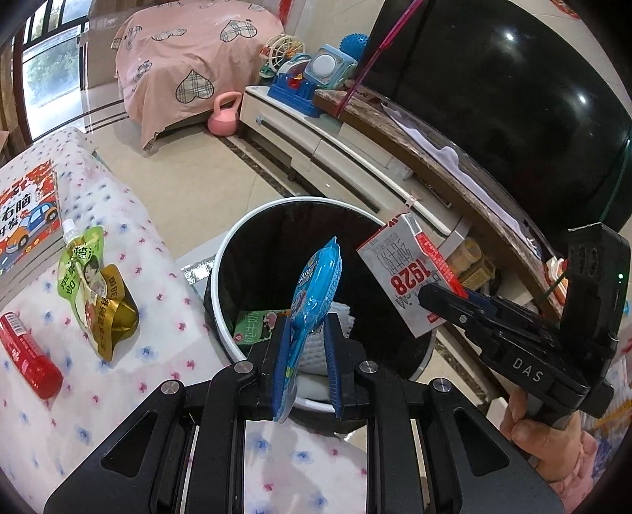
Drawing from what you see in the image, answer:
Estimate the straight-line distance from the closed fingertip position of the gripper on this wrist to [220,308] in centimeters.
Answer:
6.3

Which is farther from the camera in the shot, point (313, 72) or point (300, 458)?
point (313, 72)

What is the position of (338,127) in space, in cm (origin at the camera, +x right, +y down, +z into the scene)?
(13.8, -52.6, 86.4)

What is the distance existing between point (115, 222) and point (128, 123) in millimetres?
1593

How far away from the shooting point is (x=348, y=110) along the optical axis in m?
0.724

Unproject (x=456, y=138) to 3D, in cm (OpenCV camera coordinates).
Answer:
(55.1, -43.6, 67.1)

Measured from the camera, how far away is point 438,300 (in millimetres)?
142

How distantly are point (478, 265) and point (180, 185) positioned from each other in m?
1.199

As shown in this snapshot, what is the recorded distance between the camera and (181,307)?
0.564 ft

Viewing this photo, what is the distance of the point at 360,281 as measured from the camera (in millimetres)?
282

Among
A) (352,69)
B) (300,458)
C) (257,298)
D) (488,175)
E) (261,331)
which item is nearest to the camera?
(300,458)

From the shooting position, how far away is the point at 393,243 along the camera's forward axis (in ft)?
0.541

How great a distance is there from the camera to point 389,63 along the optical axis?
2.220 feet

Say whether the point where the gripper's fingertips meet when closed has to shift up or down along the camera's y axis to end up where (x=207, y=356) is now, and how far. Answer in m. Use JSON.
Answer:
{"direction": "down", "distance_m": 0.034}

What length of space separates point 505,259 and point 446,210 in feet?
0.892

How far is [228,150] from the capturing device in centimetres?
112.9

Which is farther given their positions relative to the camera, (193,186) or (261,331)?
(193,186)

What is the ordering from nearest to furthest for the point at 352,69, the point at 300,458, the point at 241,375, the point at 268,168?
the point at 241,375 < the point at 300,458 < the point at 352,69 < the point at 268,168

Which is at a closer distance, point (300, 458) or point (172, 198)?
point (300, 458)

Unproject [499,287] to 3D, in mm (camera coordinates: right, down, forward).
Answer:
(852, 120, 802)

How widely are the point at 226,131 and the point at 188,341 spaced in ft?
4.300

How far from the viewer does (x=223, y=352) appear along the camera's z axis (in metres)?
0.160

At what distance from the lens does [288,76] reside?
863mm

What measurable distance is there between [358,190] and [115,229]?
792 mm

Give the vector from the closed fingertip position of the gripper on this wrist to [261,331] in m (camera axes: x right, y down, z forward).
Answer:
(-0.052, 0.052, 0.154)

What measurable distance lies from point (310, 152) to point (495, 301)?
2.975ft

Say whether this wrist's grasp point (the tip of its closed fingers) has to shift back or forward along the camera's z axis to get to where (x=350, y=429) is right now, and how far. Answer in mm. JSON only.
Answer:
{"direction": "forward", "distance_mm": 23}
